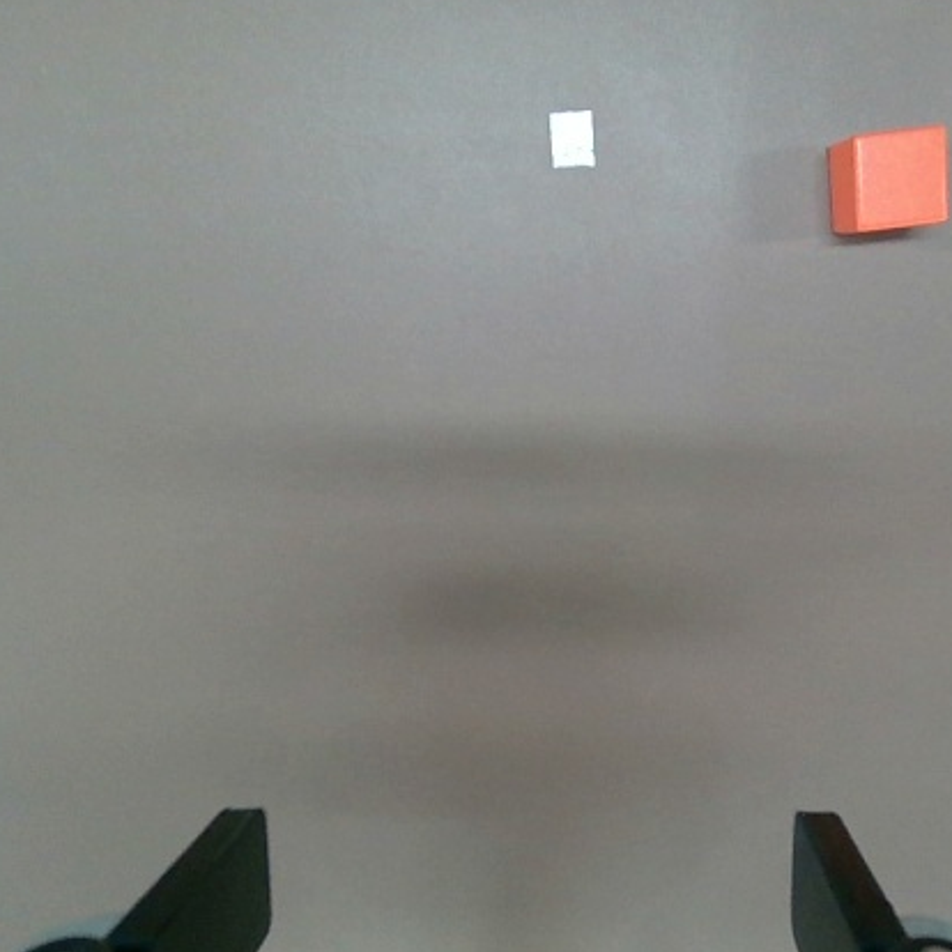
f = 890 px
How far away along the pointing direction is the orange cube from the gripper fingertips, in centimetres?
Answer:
32.2
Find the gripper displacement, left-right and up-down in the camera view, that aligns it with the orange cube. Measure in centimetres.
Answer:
right 16.9 and up 20.3
